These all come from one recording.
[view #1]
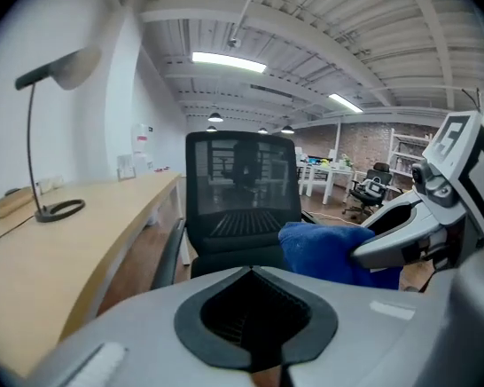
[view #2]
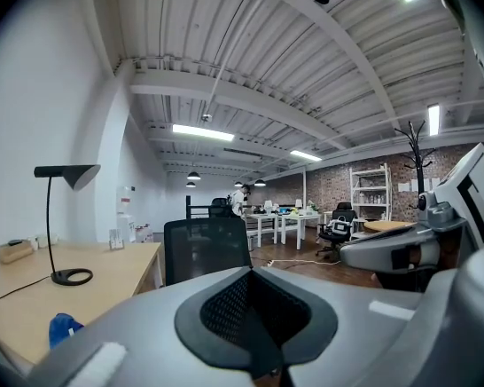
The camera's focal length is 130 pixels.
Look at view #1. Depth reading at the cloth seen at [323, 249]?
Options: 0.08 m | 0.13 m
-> 0.13 m
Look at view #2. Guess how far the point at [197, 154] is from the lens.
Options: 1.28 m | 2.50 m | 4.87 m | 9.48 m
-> 4.87 m
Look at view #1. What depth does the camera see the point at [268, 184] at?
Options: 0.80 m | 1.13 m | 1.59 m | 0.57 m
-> 0.57 m
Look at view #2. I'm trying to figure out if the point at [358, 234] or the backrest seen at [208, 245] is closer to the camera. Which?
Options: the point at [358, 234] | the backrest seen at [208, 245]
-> the backrest seen at [208, 245]
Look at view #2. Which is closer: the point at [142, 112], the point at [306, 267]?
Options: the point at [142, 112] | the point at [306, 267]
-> the point at [306, 267]
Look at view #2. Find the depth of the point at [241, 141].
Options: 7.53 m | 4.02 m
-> 4.02 m
